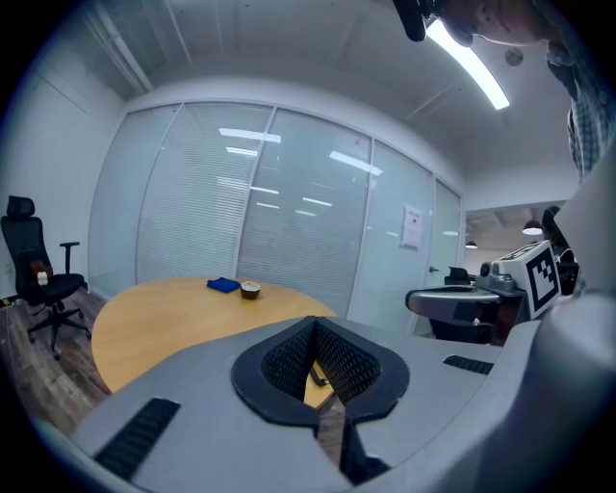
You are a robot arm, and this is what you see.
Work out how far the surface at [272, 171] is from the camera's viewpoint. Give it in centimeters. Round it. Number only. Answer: 114
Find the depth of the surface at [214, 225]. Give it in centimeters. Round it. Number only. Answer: 105
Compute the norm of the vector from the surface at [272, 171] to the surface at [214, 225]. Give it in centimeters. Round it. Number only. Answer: 66
